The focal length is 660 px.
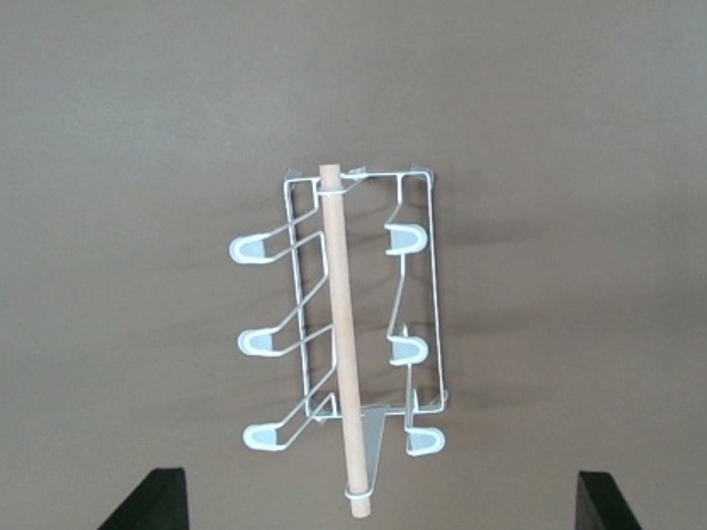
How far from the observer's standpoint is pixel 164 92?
612 millimetres

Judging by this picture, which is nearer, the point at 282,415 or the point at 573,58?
the point at 573,58

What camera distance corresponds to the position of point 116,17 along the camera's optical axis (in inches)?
23.86

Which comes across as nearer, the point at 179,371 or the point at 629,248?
the point at 629,248

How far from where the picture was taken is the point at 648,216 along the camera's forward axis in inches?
22.76

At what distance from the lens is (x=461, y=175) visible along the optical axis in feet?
1.944

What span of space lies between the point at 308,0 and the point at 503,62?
0.180m

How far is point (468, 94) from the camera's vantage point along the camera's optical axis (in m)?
0.579

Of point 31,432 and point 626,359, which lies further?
point 31,432

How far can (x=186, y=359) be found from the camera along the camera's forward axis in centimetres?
65.5

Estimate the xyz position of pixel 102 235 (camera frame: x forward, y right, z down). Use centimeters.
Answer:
(64.2, -23.2, -2.8)

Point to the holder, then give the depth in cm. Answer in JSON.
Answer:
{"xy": [350, 340], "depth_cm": 45.1}

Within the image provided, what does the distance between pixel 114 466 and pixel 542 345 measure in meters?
0.441

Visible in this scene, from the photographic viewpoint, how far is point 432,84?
1.907 ft

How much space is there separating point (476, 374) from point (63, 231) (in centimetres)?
41.2

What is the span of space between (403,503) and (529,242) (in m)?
0.289

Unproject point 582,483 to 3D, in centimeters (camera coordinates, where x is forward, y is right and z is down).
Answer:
(15.0, 5.4, 5.1)

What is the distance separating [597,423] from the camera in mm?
618
